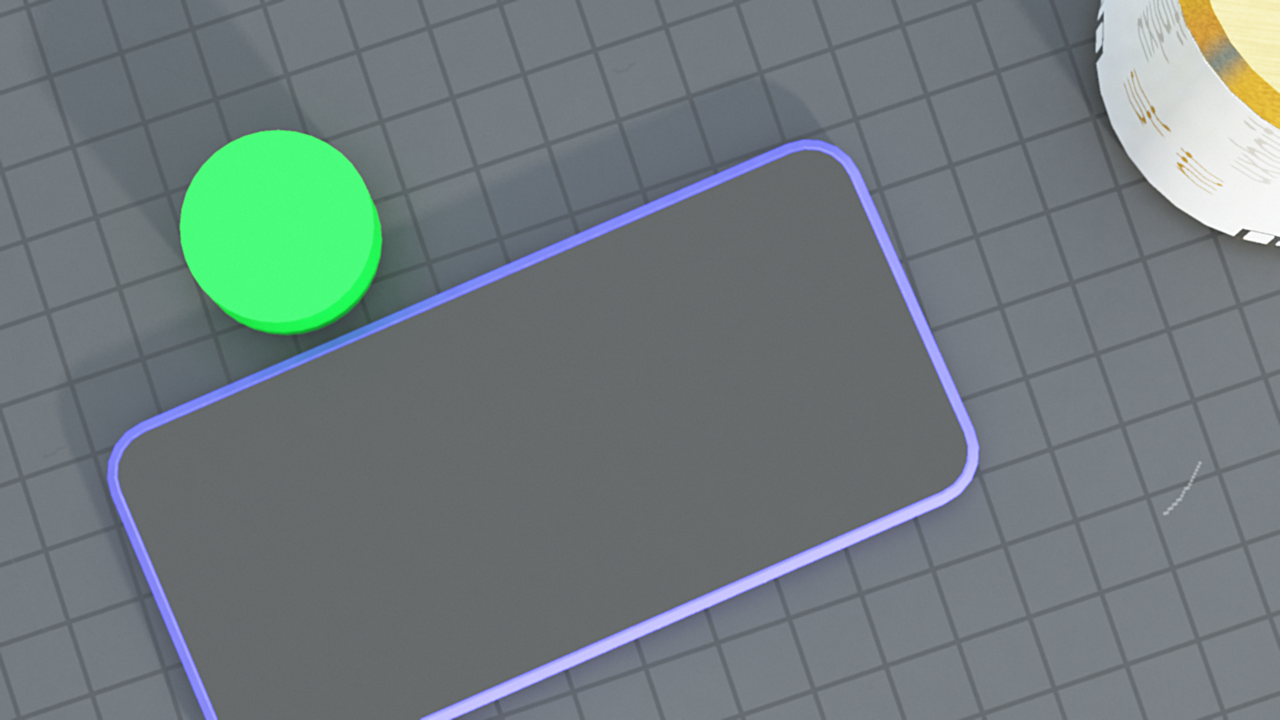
> Am I right that the cylinder at <281, 232> is wider than 80 mm? Yes or no?
no
> Distance of the cylinder at <281, 232> from the lens? In millimeters, please. Tell me briefly.
Around 716 mm.
> From this vantage point, how far off is the phone at <549, 455>? In millimeters, please. Tell me briefly.
Roughly 724 mm from the viewpoint.
